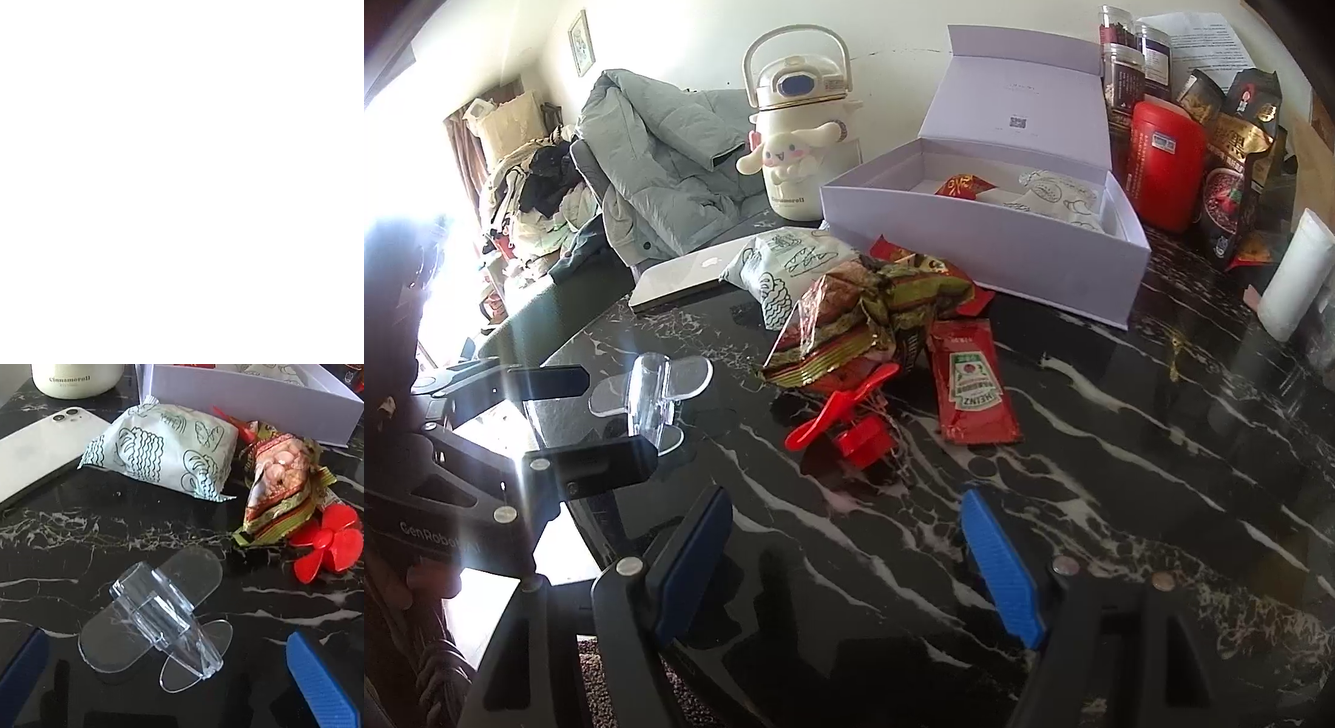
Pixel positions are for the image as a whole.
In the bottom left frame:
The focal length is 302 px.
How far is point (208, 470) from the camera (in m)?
0.17
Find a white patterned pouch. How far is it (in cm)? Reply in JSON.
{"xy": [164, 448], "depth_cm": 17.1}
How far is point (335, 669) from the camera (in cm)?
7.7
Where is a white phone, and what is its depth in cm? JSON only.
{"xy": [17, 467], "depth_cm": 19.1}
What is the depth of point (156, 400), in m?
0.22
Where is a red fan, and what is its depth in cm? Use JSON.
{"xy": [325, 546], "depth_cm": 15.4}
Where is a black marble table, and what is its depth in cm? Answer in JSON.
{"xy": [61, 541], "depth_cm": 16.7}
